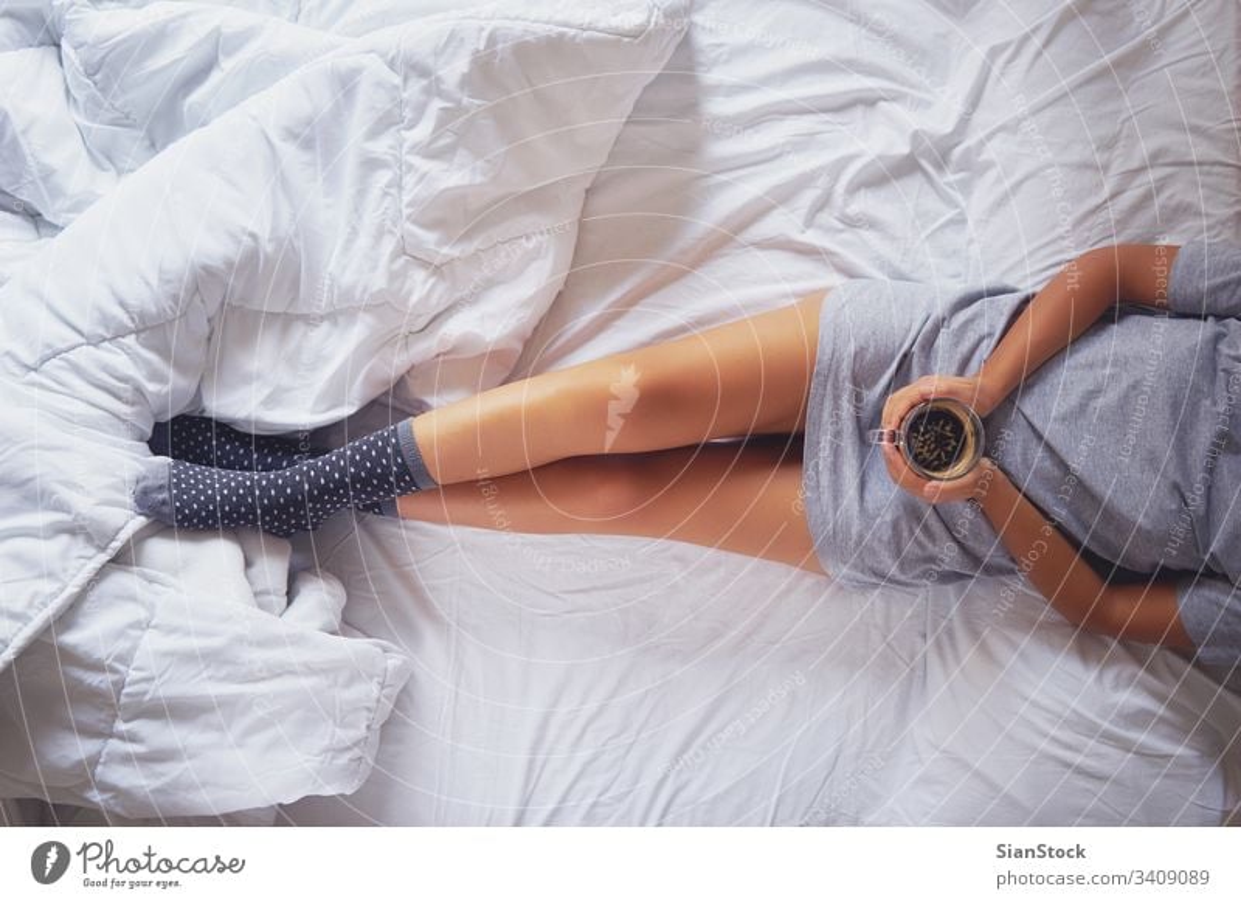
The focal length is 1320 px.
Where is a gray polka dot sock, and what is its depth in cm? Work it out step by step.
Position in the image: (286, 486)
Edge pixels: (137, 508), (425, 467)
Span in pixels = sqrt((425 - 137)^2 + (508 - 467)^2) = 291 px
Actual span ≈ 33.0 cm
Depth = focal length * actual span / span in pixels = 1320 * 33.0 / 291 = 149.7 cm
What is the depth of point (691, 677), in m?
1.595
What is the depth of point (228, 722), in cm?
146.2
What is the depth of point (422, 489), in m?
1.517
